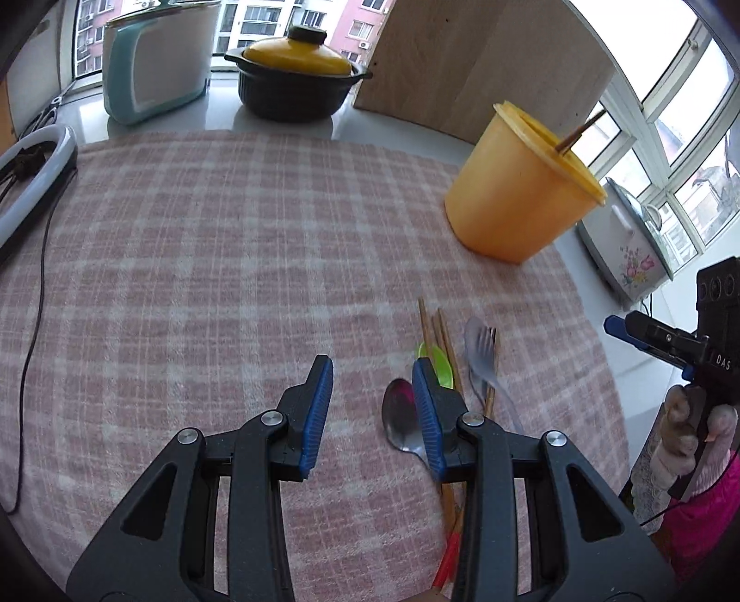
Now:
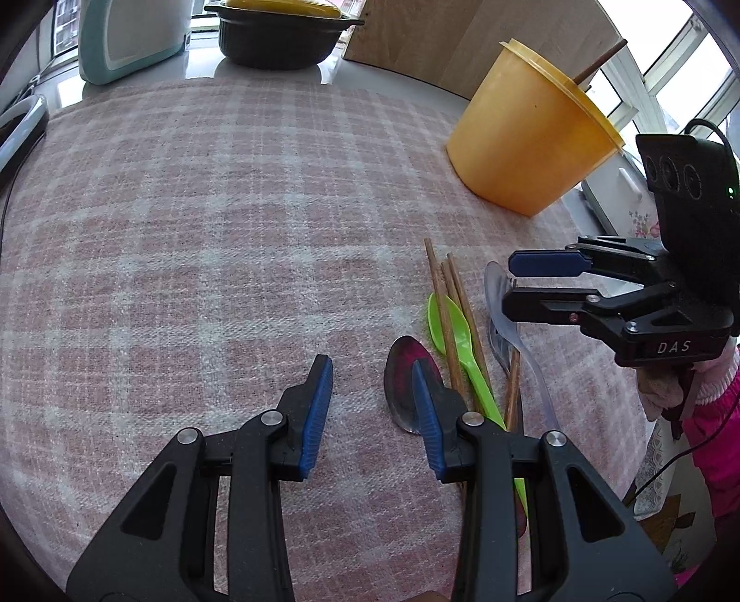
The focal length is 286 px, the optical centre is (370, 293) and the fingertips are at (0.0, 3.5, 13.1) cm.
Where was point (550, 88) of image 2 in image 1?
[533, 158]
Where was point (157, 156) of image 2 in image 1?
[192, 215]
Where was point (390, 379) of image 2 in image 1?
[386, 408]
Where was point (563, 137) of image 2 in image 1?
[546, 198]
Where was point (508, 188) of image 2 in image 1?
[498, 242]
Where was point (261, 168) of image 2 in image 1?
[284, 233]
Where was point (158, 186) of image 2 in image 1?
[198, 246]
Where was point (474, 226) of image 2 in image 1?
[464, 279]
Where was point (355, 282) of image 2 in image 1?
[361, 334]
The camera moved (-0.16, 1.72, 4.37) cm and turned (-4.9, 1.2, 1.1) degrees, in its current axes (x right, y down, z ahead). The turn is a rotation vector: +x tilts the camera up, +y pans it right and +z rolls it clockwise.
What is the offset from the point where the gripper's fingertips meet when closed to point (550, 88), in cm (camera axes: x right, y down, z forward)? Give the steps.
Match in image 1: (533, 158)
Lens distortion: too large to triangulate
Estimated depth ≈ 13.0 cm
Right of the camera ≈ 12.5 cm
Down from the camera ≈ -14.2 cm
Offset = (right, down, depth) − fingertips = (12.5, -14.2, 13.0) − (0.0, 3.5, 13.1) = (12.5, -17.7, -0.1) cm
Between the fingers? no
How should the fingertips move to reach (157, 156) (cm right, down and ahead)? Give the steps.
Match in image 1: (192, 215)
Lens distortion: too large to triangulate
Estimated depth ≈ 13.4 cm
Right of the camera ≈ -14.3 cm
Down from the camera ≈ -9.1 cm
Offset = (right, down, depth) − fingertips = (-14.3, -9.1, 13.4) − (0.0, 3.5, 13.1) = (-14.3, -12.6, 0.3) cm
Between the fingers? no
